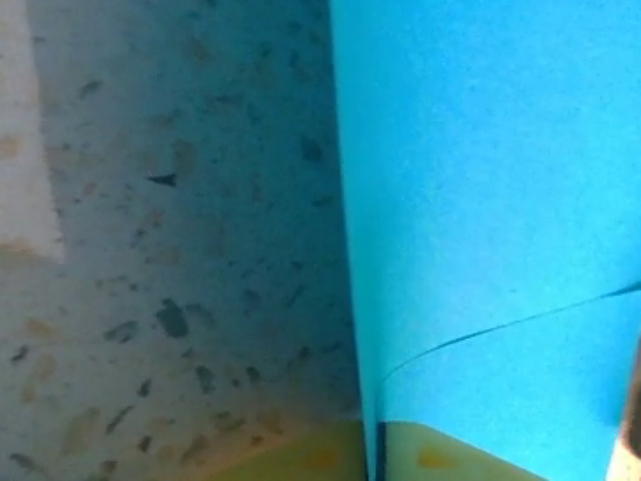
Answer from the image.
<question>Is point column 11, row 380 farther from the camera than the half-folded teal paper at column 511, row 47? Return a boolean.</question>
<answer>False</answer>
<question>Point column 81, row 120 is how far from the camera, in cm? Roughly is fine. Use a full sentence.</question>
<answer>The camera is separated from point column 81, row 120 by 7 cm.</answer>
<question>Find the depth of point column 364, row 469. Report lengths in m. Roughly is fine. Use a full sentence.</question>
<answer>The depth of point column 364, row 469 is 0.08 m.</answer>
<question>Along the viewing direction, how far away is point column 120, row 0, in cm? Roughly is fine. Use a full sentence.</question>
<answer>Point column 120, row 0 appears at a camera distance of 7 cm.</answer>
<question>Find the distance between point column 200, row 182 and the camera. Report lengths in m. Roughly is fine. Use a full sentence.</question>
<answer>Along the camera's viewing axis, point column 200, row 182 is 0.08 m out.</answer>
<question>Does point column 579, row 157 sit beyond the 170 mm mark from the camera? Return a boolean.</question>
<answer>False</answer>
